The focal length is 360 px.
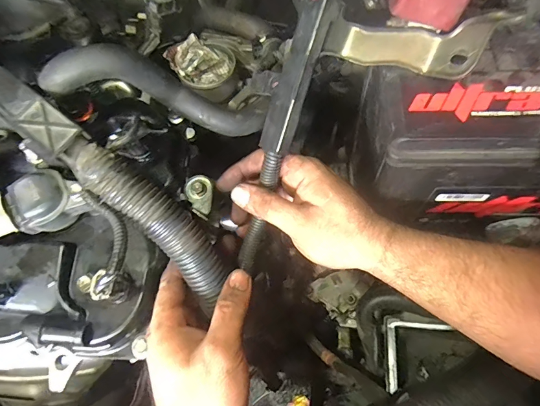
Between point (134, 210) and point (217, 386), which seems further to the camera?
point (134, 210)

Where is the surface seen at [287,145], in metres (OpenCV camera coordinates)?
(0.013, -0.042, 0.270)

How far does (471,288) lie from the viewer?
0.805ft

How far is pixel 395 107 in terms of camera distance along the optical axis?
9.36 inches

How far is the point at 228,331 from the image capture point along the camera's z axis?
9.34 inches

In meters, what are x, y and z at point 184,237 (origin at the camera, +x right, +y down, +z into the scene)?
(-0.060, 0.024, 0.258)

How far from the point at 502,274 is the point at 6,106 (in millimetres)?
343

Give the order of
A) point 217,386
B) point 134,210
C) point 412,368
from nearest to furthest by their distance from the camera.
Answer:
1. point 217,386
2. point 134,210
3. point 412,368

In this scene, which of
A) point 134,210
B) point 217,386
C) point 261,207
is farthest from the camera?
point 261,207

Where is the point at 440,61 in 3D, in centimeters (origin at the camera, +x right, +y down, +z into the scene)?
(11.0, -9.2, 23.6)

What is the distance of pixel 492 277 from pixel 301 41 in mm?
203

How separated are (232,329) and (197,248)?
6.2 cm

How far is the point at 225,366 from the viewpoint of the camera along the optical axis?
0.734 feet

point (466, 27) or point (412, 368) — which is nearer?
point (466, 27)

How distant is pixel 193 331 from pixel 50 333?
9.0 centimetres

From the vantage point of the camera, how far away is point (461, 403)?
1.439 ft

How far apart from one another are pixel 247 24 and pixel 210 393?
0.330 m

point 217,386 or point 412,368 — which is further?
point 412,368

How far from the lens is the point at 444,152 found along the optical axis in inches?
9.26

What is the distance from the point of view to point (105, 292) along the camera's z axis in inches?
9.47

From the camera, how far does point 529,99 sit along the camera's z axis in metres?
0.231

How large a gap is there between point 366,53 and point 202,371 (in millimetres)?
227

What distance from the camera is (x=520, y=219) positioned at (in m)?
0.321
